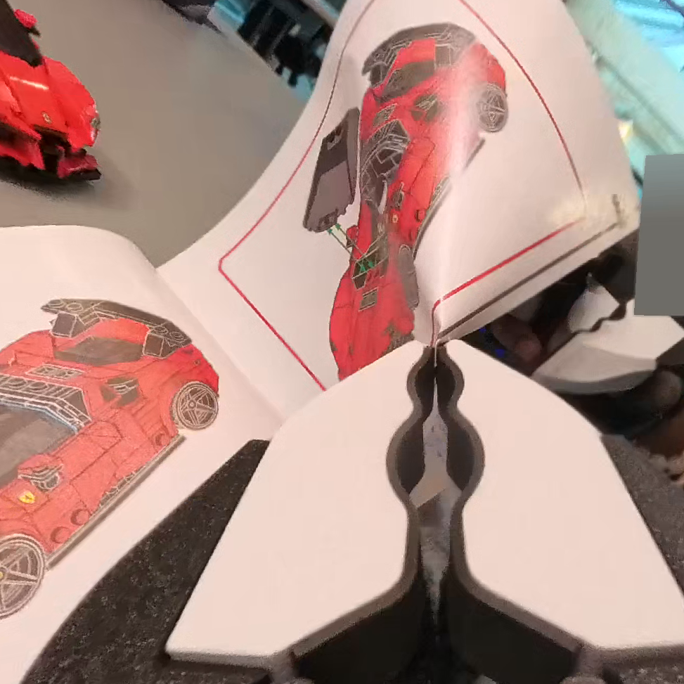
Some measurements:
Find the depth of the surface at 582,640. Use a full sentence.
Answer: The surface at 582,640 is at a depth of 2.3 in.
Tell me which of the surface at 423,666 and the surface at 325,467 sits nearer to the lens. Use a full sentence.
Answer: Of the surface at 423,666 and the surface at 325,467, the lower depth value goes to the surface at 325,467.
At what distance from the camera does the surface at 351,142 appear? Use a full sentence.
Answer: The z-distance from the camera to the surface at 351,142 is 6.8 in.
Report the point-to-point distance between the surface at 162,338 and the surface at 623,681. Reply in plain English.
Answer: Straight-line distance, the surface at 162,338 to the surface at 623,681: 5.8 in.
